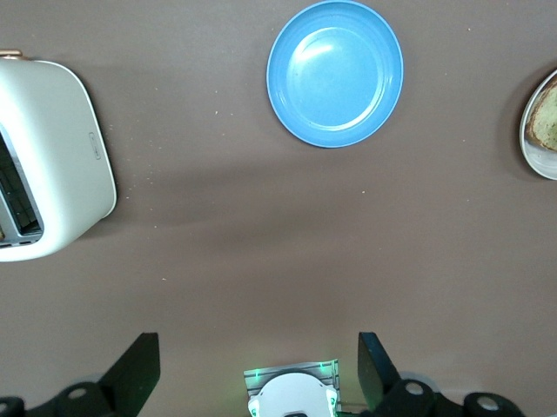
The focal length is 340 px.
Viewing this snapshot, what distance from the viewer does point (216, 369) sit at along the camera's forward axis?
67.3 cm

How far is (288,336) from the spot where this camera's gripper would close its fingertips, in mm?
527

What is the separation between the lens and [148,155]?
51.7 cm

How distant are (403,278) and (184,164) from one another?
1.455 ft

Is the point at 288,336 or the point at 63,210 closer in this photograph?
the point at 63,210

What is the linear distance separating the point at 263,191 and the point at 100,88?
280 millimetres

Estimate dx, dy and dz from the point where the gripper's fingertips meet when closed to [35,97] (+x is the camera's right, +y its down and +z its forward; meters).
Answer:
(-0.253, -0.185, 0.193)

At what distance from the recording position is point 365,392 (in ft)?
0.452

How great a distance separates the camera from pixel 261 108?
507 millimetres

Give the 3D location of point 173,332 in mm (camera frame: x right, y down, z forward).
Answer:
(-203, 227, 634)

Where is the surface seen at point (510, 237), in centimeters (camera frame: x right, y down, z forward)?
(42.6, 4.7, 62.2)

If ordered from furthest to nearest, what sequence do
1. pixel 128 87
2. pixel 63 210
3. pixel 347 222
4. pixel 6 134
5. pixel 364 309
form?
pixel 364 309, pixel 347 222, pixel 128 87, pixel 63 210, pixel 6 134

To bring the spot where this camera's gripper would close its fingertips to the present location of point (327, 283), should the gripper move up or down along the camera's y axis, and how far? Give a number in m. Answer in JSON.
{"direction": "down", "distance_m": 0.070}

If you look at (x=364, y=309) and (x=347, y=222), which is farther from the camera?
(x=364, y=309)

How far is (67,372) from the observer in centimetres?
64.6

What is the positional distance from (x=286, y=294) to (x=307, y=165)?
0.243m

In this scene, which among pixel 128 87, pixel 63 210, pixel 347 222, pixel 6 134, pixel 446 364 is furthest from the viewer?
pixel 446 364

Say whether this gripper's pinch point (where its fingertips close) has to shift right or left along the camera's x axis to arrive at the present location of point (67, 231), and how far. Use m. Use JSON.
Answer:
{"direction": "left", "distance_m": 0.240}

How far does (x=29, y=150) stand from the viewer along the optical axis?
348 mm

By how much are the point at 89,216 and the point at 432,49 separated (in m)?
0.541

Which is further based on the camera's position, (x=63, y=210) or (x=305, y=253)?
(x=305, y=253)

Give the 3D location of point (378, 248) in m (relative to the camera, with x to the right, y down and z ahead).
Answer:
(0.174, 0.064, 0.606)

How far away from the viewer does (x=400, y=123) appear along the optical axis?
0.532 m

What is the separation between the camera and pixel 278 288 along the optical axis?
619mm

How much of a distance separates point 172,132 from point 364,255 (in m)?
0.385

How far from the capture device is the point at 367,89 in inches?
19.73

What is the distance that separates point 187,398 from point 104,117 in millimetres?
566
